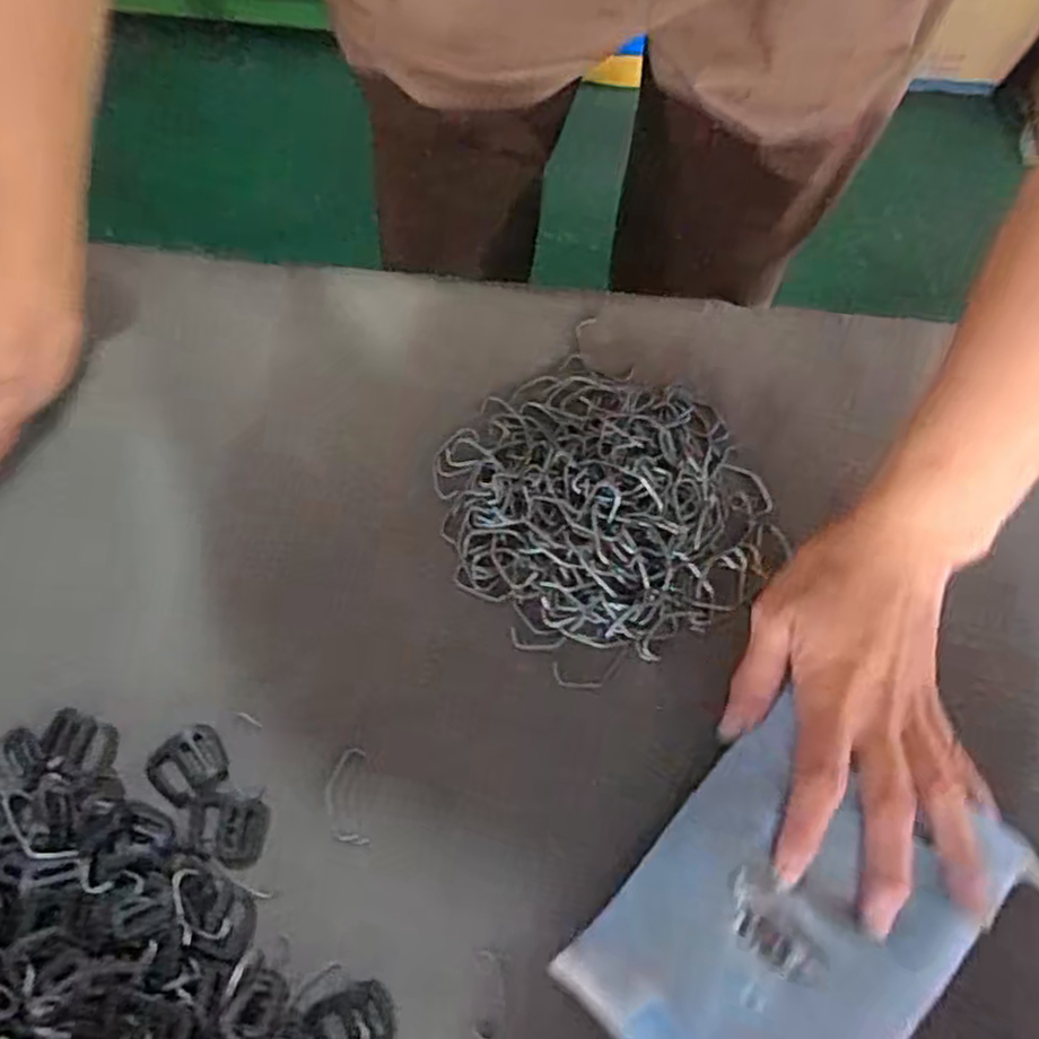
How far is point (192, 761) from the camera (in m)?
0.351
